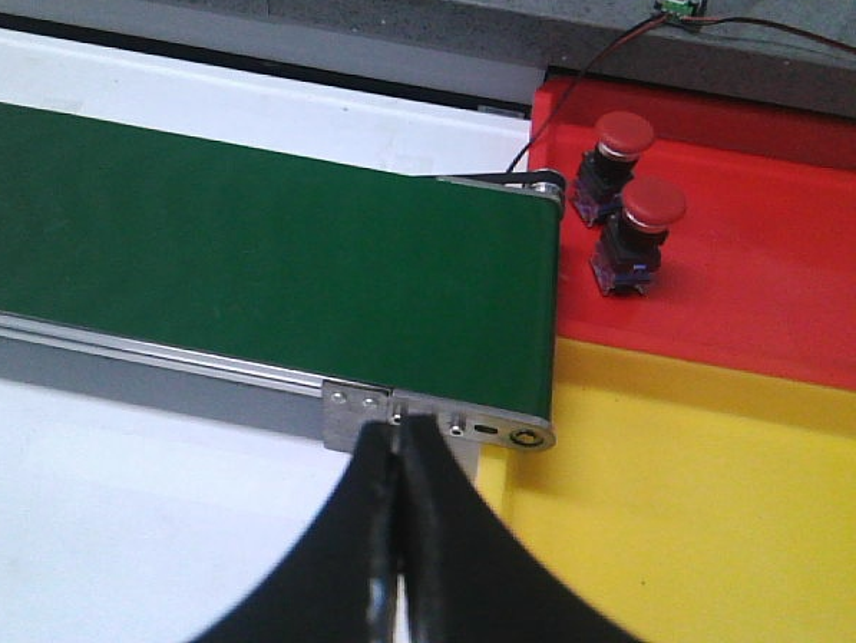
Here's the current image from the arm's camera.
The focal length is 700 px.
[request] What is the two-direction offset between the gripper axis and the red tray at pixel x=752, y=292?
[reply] 24 cm right, 10 cm down
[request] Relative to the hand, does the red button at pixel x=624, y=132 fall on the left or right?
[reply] Right
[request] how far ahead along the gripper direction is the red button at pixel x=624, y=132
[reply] 36 cm
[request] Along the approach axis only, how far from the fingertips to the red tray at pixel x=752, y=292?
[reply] 35 cm
